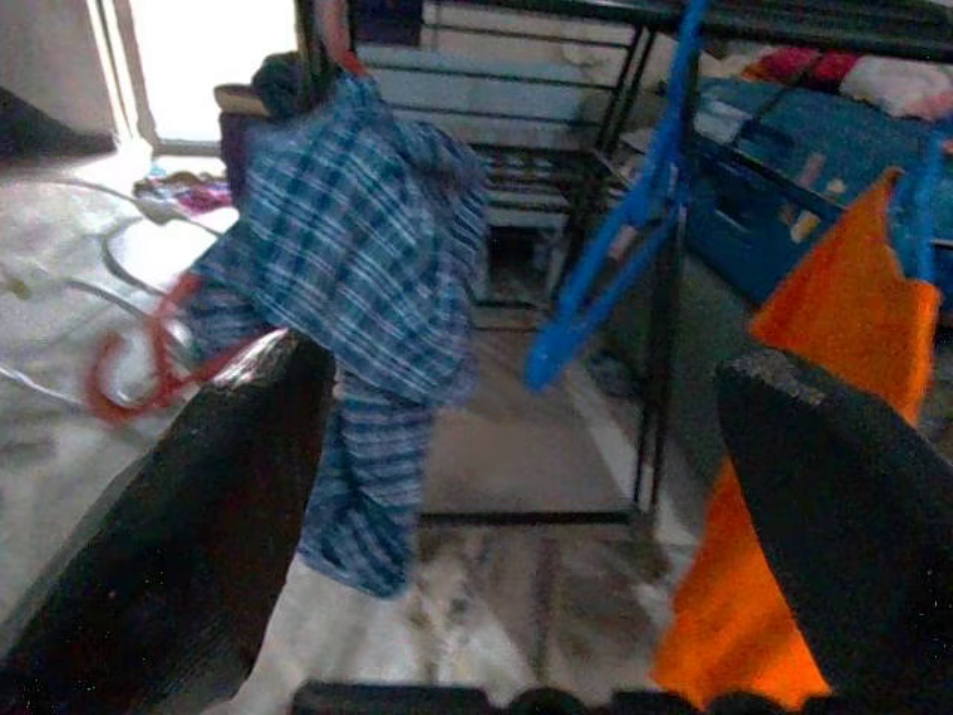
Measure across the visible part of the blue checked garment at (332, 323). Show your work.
Real size ≈ 18.3 cm
Edges: (206, 280), (473, 371)
Size in pixels = √((473 − 206)² + (371 − 280)²) = 282 px
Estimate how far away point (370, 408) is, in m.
0.395
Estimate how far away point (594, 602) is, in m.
0.869
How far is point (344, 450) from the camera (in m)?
0.408
